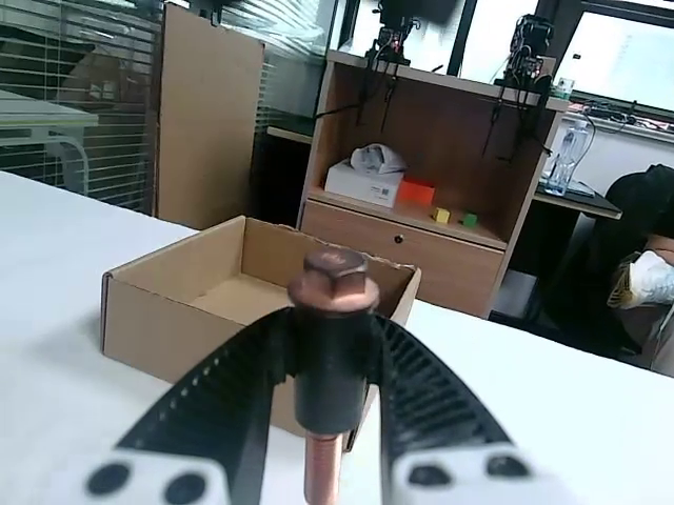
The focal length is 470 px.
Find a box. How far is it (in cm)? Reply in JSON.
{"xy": [375, 188], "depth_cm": 122.4}
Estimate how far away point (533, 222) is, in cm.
172.0
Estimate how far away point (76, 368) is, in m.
0.251
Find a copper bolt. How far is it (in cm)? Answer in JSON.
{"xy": [321, 457], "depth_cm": 14.1}
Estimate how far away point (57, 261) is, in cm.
36.5
